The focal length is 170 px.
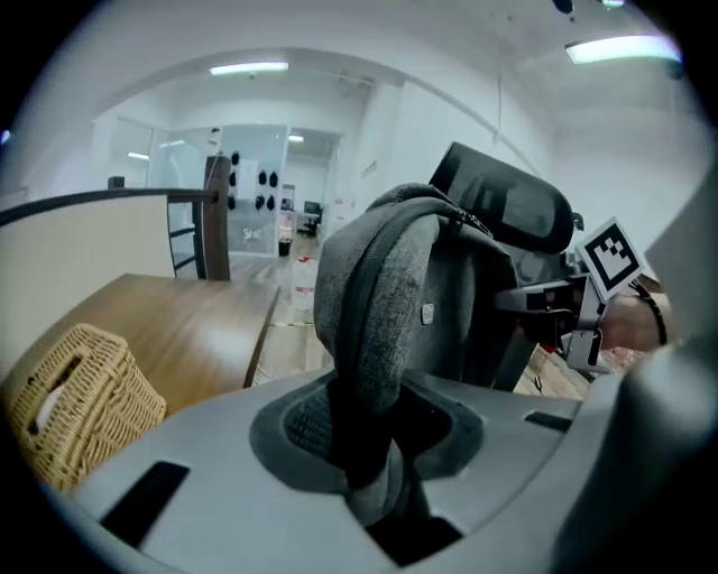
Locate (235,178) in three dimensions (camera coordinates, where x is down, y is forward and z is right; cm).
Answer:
(-181.5, 221.0, -214.9)

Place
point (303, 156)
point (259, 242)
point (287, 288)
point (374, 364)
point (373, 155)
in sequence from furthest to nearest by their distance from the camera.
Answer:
1. point (303, 156)
2. point (259, 242)
3. point (287, 288)
4. point (373, 155)
5. point (374, 364)

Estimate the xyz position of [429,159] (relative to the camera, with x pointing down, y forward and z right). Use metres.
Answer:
(-0.992, 1.106, 0.539)

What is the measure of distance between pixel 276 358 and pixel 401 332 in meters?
1.271

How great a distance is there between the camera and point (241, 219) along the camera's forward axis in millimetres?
2550

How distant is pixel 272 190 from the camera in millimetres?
2466

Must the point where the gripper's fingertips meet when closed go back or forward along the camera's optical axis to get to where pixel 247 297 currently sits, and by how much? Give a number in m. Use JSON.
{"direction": "forward", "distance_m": 0.258}

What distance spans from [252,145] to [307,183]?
9.932 ft

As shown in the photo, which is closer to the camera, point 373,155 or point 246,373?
point 246,373

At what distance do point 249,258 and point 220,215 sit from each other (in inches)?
80.21

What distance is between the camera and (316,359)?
45.10 inches

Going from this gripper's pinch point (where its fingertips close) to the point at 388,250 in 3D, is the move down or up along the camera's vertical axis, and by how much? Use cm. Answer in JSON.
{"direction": "up", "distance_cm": 7.0}

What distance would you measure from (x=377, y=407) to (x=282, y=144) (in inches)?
136.72

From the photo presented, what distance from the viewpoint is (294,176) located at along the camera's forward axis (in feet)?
15.546

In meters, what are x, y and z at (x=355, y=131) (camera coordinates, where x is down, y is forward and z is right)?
(-2.634, 2.315, -0.101)

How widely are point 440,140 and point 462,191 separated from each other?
1323 mm

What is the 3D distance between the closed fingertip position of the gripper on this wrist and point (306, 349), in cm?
126.2

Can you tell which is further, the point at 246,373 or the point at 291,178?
the point at 291,178

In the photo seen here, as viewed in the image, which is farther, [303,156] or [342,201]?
[303,156]

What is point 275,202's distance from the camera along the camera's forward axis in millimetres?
2570

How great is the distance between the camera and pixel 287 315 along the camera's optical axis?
1.531 m

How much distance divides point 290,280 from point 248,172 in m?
2.073

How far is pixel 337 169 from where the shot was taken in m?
2.541

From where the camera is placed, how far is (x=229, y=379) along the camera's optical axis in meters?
0.182

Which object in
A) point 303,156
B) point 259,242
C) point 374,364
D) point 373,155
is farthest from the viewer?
point 303,156

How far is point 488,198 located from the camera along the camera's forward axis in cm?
29.3

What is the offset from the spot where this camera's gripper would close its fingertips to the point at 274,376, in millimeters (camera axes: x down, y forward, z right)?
(534, 829, -563)
